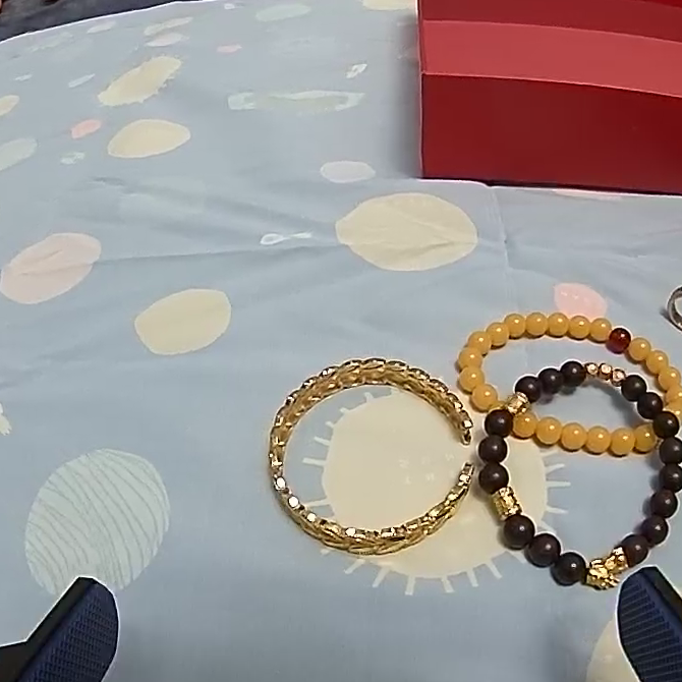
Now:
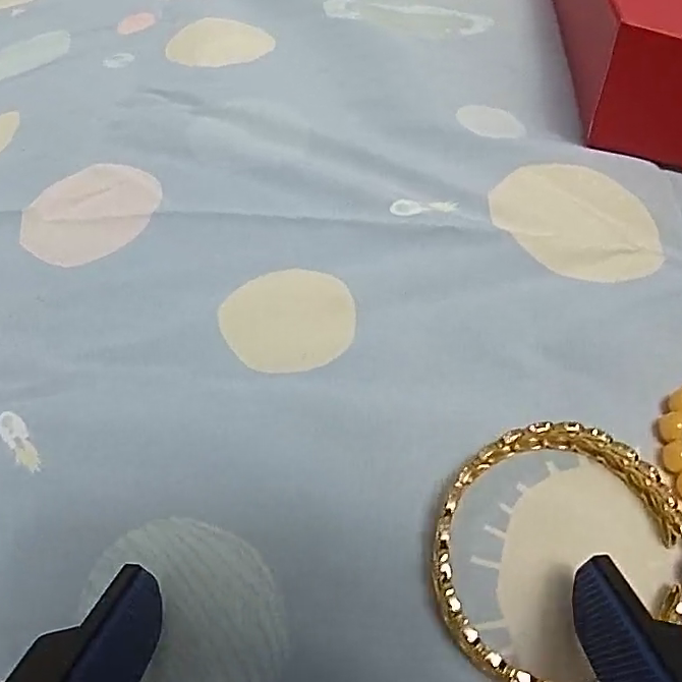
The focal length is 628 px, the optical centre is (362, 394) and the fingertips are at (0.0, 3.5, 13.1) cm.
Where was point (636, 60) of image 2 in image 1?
[448, 102]
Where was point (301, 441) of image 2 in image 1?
[186, 394]
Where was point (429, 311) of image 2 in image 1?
[281, 304]
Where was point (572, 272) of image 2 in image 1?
[394, 265]
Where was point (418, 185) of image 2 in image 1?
[284, 222]
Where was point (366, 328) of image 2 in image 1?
[236, 319]
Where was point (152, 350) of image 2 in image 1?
[88, 349]
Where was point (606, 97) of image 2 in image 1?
[428, 136]
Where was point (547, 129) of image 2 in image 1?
[392, 170]
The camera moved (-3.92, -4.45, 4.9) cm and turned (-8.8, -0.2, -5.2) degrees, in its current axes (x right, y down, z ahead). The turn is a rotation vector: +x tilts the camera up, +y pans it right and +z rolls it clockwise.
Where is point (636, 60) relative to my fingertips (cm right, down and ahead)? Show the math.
Same point in image 1: (448, 102)
Lens distortion: too large to triangulate
Estimated depth ≈ 15.7 cm
Right of the camera ≈ 8.3 cm
Down from the camera ≈ -10.1 cm
Offset = (right, down, depth) − fingertips = (8.3, -10.1, 15.7) − (0.0, 3.5, 13.1) = (8.3, -13.6, 2.6) cm
Between the fingers? no
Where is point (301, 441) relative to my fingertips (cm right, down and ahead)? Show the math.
Same point in image 1: (186, 394)
Lens distortion: small
Without the rotation = (186, 394) rotated by (8.8, 0.2, 5.2) degrees = (191, 281)
Shift in y = 281 − 441 = -160 px
Pixels from centre = 281 − 394 = -113 px
Depth = (focal length × move down − pixels from centre × move ahead) ÷ shift = (628 × (-4.45) − (-113) × 4.9) ÷ (-160) = (-2794.6 − (-553.7)) ÷ (-160) = -2240.9 ÷ (-160) = 14.0 cm
Right of the camera = (x − centre x) × depth ÷ focal length = (301 − 362) × 14.0 ÷ 628 = -1.4 cm
Down from the camera = (y − centre y) × depth ÷ focal length = (441 − 394) × 14.0 ÷ 628 = 1.0 cm
Offset = (right, down, depth) − fingertips = (-1.4, 1.0, 14.0) − (0.0, 3.5, 13.1) = (-1.4, -2.5, 0.9) cm
Between the fingers? no
